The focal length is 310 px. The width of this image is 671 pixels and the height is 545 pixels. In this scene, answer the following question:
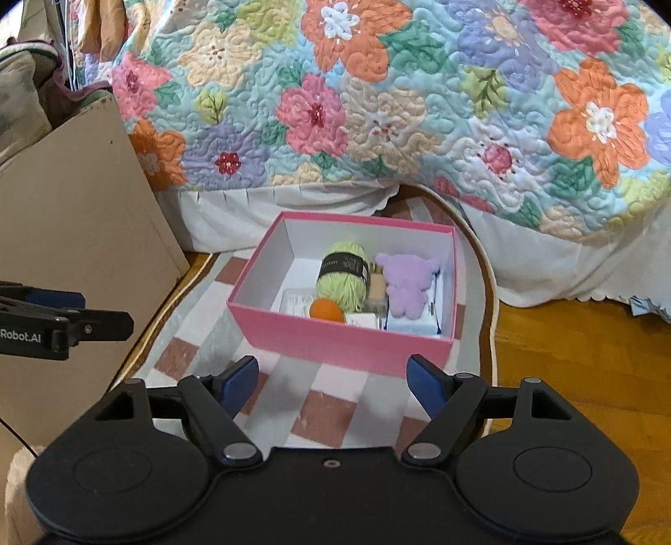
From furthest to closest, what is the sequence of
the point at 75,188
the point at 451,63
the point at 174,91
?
the point at 174,91 > the point at 75,188 > the point at 451,63

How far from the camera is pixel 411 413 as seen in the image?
0.374 meters

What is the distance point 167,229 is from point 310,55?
15.58 inches

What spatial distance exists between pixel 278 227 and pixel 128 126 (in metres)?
0.363

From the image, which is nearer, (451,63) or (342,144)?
(451,63)

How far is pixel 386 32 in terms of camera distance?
10.61 inches

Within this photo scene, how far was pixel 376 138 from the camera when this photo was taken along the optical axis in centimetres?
41.3

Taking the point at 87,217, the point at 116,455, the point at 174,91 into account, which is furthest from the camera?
the point at 174,91

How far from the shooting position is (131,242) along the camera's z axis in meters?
0.446

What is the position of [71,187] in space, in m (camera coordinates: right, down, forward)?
(-0.367, -0.145, 0.309)

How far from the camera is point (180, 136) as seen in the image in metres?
0.454

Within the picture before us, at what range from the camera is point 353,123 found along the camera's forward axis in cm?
40.8

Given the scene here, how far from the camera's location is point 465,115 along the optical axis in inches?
12.30

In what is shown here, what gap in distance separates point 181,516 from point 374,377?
39.4 cm

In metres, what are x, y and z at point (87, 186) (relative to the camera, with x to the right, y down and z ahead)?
(-0.357, -0.151, 0.335)

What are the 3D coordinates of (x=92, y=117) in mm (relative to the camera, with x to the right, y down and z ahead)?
(-348, -253, 303)

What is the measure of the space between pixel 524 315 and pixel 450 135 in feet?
1.033

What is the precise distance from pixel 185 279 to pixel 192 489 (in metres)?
0.606

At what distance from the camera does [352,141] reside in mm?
439

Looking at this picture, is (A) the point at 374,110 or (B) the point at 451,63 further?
(A) the point at 374,110

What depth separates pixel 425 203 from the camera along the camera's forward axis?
50.6 centimetres

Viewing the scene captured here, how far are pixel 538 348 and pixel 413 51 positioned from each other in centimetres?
45.6

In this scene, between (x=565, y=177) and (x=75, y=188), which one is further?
(x=75, y=188)
